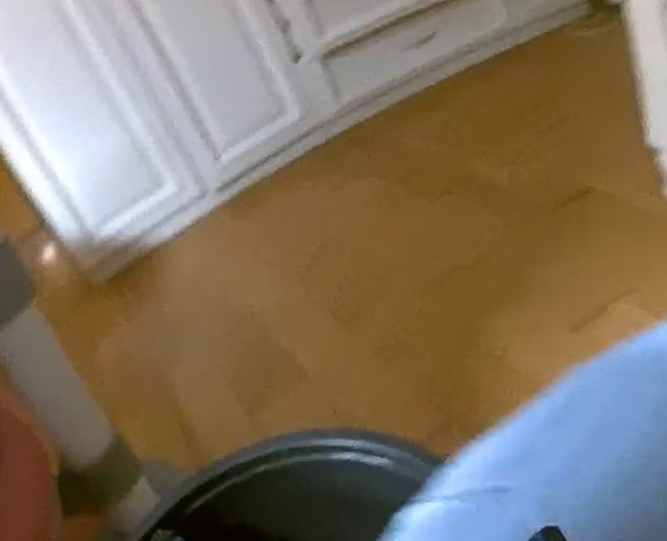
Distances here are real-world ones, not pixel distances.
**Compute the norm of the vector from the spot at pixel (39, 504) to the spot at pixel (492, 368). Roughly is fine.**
~715 mm

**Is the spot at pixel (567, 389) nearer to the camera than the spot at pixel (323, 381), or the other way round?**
the spot at pixel (567, 389)

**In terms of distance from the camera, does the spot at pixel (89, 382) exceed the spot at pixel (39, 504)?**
yes

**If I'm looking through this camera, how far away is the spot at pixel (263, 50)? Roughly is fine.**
~1868 mm

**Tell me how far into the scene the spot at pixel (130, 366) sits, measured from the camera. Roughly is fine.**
~1442 mm

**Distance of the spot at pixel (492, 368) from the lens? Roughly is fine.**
~1010 mm

